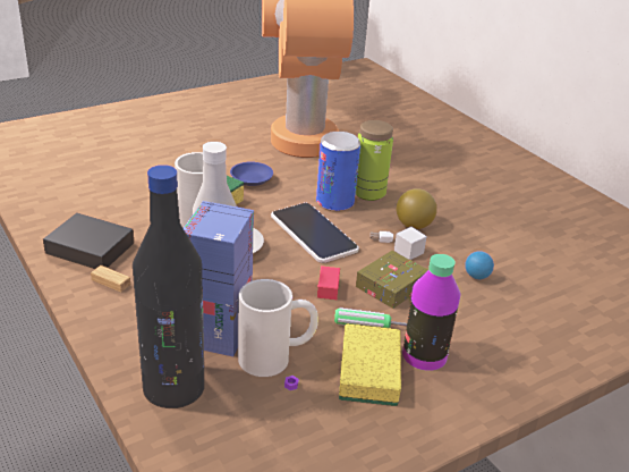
**Question:** Is the camera closer to the surface at (x=181, y=300) than to the can @ (x=338, y=170)?
**Answer:** Yes

**Question:** Is the surface at (x=304, y=144) more in the foreground than the ball @ (x=479, y=264)?
**Answer:** No

**Question:** quick check: the box @ (x=88, y=241) or the surface at (x=189, y=390) closer to cam?
**Answer:** The surface at (x=189, y=390)

**Question:** Now find how far the ball @ (x=479, y=264) is from the box @ (x=88, y=241).
**Answer:** About 585 millimeters

**Question:** Estimate the camera's range to the surface at (x=279, y=94).
**Answer:** About 1719 millimeters

**Question:** What depth does the camera see the cube @ (x=410, y=243) at?
**Answer:** About 1196 millimeters

**Question:** How far does the camera sit from the surface at (x=406, y=250)?
**Answer:** About 1209 millimeters

**Question:** is the surface at (x=353, y=326) closer than 2000 millimeters to the camera
**Answer:** Yes

